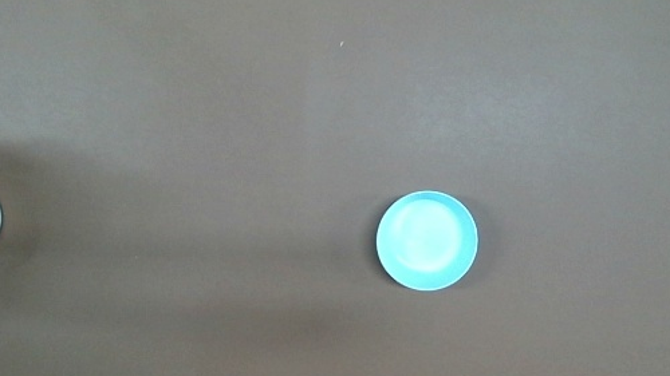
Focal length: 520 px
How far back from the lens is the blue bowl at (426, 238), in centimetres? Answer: About 65.5 cm
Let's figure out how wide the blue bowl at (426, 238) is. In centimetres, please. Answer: About 12.3 cm
